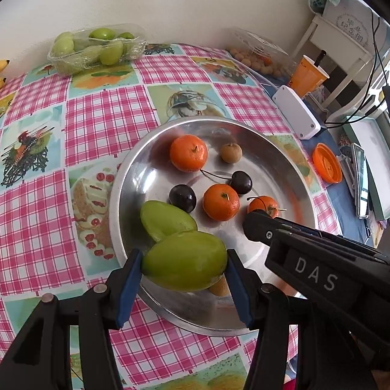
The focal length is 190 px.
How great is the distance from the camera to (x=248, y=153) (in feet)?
0.771

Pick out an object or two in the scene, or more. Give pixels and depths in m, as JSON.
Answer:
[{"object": "green fruit", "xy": [166, 221], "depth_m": 0.148}, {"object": "round metal plate", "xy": [279, 168], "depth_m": 0.229}, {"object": "white box", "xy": [297, 111], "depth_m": 0.295}, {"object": "orange cup", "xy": [307, 75], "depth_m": 0.309}, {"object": "orange lid", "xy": [327, 164], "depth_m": 0.307}]

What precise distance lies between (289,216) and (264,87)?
307mm

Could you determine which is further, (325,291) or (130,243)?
(130,243)

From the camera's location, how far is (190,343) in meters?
0.138

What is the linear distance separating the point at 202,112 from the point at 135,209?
0.178 metres

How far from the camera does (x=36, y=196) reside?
0.147m

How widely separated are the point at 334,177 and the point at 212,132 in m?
0.278

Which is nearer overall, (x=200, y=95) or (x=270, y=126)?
(x=200, y=95)

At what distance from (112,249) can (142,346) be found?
0.100 meters

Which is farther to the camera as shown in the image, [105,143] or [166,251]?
[105,143]

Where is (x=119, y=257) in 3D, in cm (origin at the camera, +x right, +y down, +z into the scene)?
(-5.7, 4.8, 12.7)

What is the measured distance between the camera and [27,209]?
0.139 m

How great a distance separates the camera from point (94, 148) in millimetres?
188

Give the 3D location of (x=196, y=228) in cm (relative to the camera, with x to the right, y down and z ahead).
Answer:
(0.1, 2.9, 15.7)

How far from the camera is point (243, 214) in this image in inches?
8.16

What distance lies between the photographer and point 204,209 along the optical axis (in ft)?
0.598

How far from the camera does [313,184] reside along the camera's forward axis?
10.61 inches
